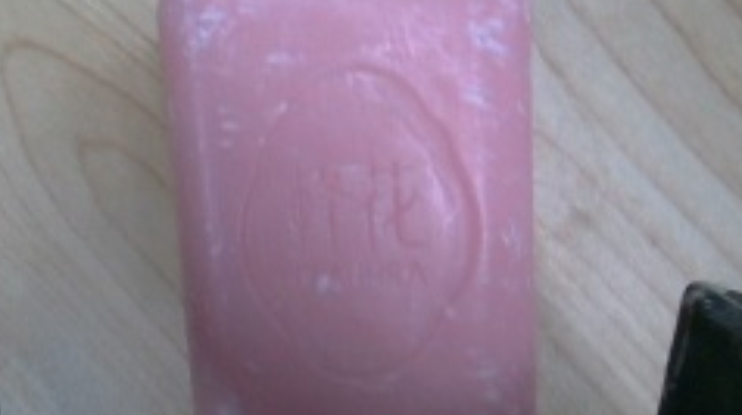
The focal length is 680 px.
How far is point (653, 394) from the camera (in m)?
0.125
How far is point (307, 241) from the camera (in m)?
0.092
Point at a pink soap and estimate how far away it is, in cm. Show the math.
Pixel: (347, 210)
Edges: (179, 222), (530, 196)
Apparent size = √((530 - 179)² + (222 - 196)²) = 352 px
Actual size ≈ 4.8 cm
Distance = focal length · actual size / apparent size = 680 · 4.8 / 352 = 9.3 cm
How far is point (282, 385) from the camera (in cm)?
9.6
